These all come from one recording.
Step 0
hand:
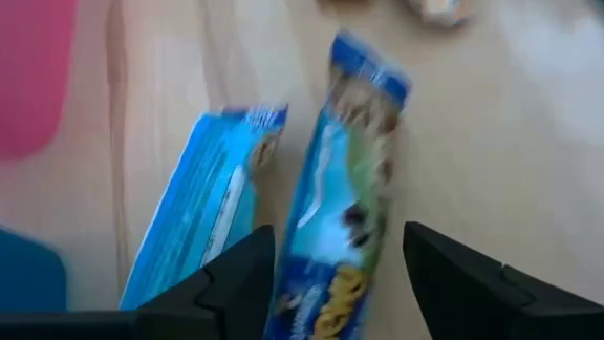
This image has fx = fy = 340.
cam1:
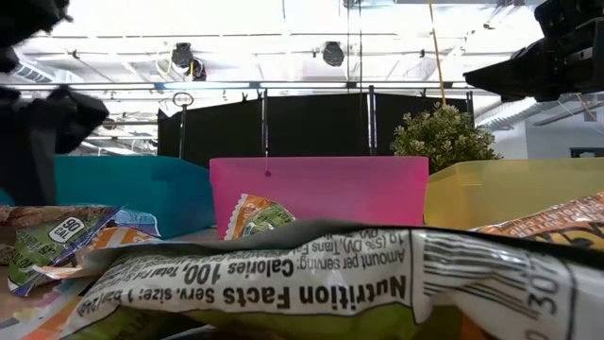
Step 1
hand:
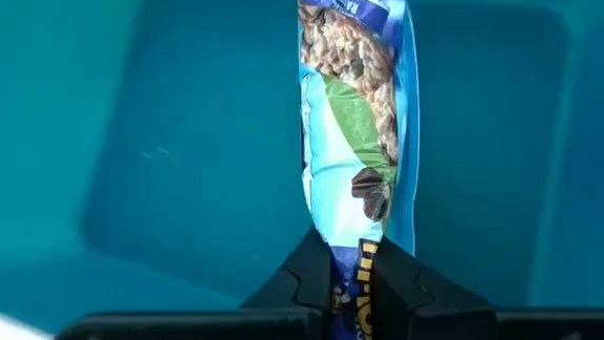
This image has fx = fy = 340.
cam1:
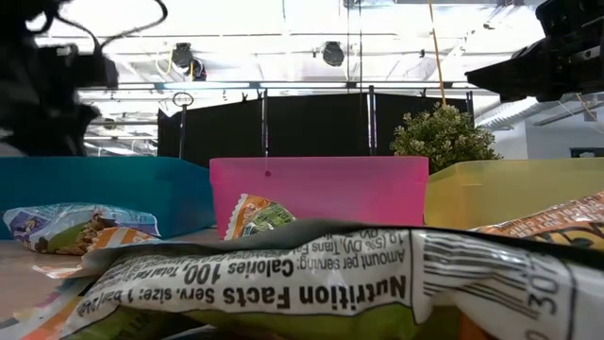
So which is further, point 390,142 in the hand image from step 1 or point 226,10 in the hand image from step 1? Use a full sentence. When point 390,142 in the hand image from step 1 and point 226,10 in the hand image from step 1 are compared by camera distance, the farther is point 226,10 in the hand image from step 1.
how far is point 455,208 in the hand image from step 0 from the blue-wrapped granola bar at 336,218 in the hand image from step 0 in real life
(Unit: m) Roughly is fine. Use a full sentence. The distance from the blue-wrapped granola bar at 336,218 in the hand image from step 0 to point 455,208 in the hand image from step 0 is 0.05 metres.
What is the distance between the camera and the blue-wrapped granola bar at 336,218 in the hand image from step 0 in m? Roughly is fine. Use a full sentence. From where the picture was taken, the blue-wrapped granola bar at 336,218 in the hand image from step 0 is about 0.10 metres away.
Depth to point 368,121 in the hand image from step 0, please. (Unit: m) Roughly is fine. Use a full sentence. The range from the camera to point 368,121 in the hand image from step 0 is 0.11 metres.
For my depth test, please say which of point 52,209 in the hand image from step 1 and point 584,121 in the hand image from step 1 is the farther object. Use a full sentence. Depth comparison of point 52,209 in the hand image from step 1 and point 584,121 in the hand image from step 1: the farther is point 52,209 in the hand image from step 1.
